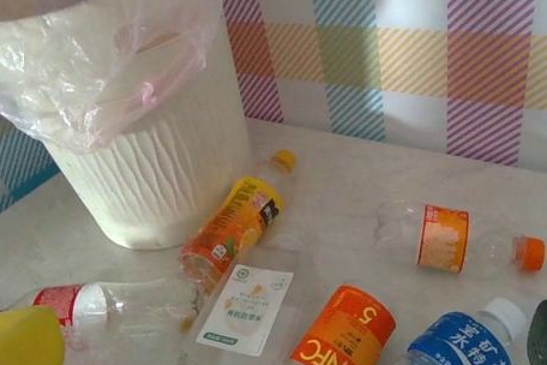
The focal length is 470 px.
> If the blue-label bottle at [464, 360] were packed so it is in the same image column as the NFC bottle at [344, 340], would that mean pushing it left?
Yes
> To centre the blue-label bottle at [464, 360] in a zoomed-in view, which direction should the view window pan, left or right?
Right
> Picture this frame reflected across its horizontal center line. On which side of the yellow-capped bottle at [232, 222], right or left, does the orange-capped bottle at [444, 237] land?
Right
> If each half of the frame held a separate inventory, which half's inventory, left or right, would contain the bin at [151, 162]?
Left
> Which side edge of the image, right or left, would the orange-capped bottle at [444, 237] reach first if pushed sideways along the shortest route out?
Right
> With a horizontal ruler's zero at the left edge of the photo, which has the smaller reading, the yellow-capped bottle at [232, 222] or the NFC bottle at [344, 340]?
The yellow-capped bottle
